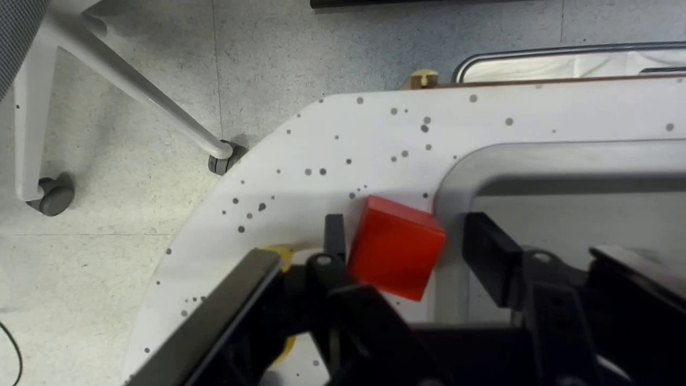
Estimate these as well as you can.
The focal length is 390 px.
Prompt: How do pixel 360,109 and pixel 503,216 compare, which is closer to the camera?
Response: Of pixel 503,216 and pixel 360,109, the one nearer the lens is pixel 360,109.

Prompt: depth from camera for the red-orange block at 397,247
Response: Relative to the camera, the red-orange block at 397,247 sits at a depth of 146 mm.

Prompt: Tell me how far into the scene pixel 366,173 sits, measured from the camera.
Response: The photo places pixel 366,173 at a depth of 175 mm.

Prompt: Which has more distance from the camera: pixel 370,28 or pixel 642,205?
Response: Checking pixel 642,205 against pixel 370,28, the farther from the camera turns out to be pixel 370,28.

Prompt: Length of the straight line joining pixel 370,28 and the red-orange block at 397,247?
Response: The estimated distance from the red-orange block at 397,247 to pixel 370,28 is 634 mm.

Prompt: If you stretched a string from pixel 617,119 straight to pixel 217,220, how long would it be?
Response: As the crow flies, pixel 617,119 to pixel 217,220 is 180 mm.

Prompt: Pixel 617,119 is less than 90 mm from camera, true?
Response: no

